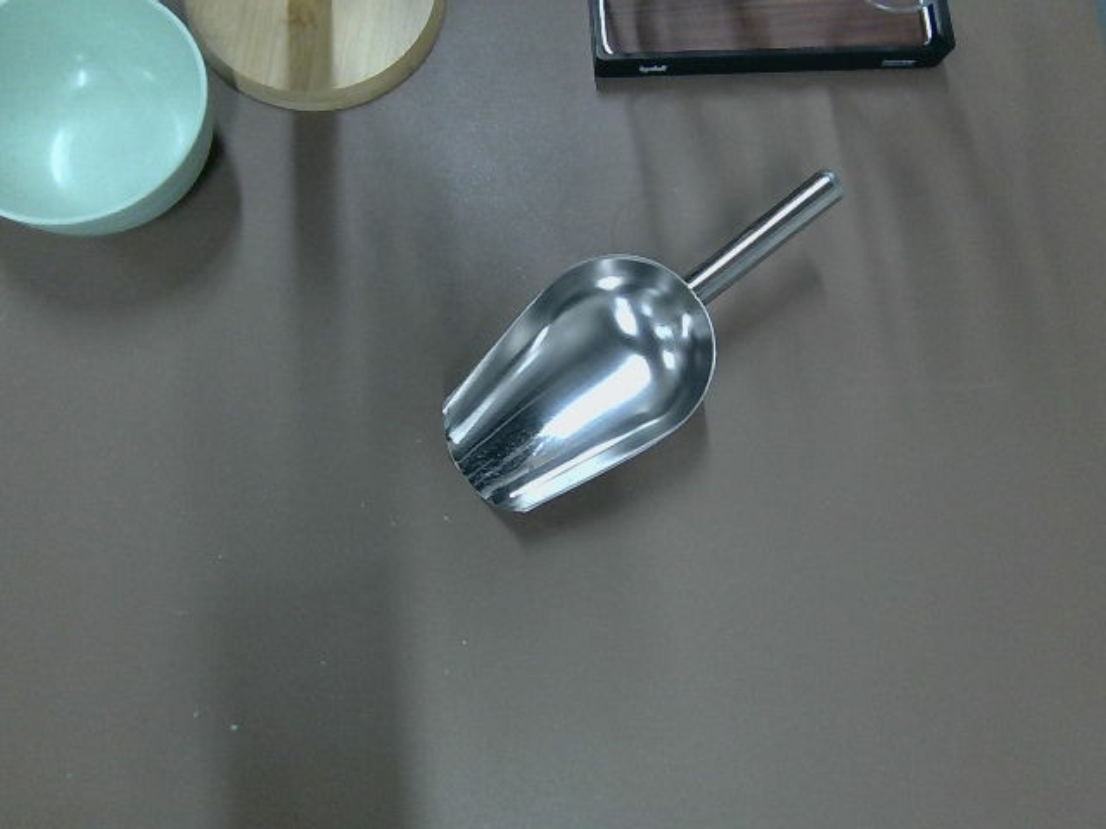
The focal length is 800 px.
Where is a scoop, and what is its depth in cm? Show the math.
Pixel: (588, 379)
Endpoints: (463, 472), (838, 184)
Span in the image = sqrt((838 - 463)**2 + (472 - 184)**2) = 473 px
True span ~ 24.1 cm
Distance from the camera = focal length * true span / span in the image = 800 * 24.1 / 473 = 40.8 cm
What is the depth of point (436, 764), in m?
0.39
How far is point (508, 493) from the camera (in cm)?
41.1
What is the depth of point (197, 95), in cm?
41.9
